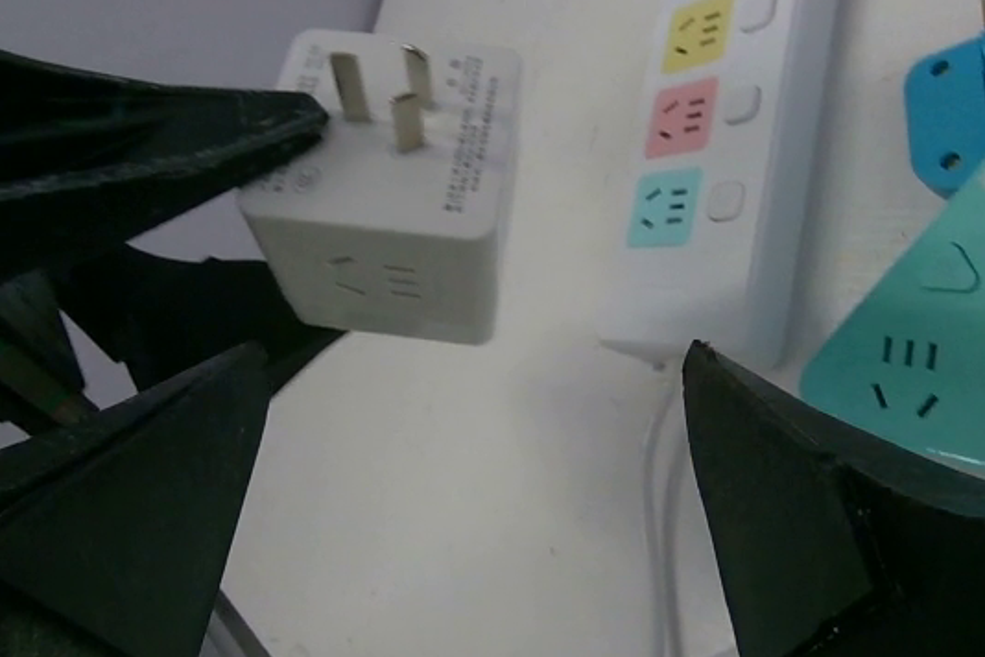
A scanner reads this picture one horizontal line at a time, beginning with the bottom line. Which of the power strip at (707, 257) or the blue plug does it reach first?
The power strip
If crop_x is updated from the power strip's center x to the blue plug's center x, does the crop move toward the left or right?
Right
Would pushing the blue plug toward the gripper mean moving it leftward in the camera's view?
Yes
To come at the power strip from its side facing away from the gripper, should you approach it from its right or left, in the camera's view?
Right
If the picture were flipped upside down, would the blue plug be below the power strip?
Yes
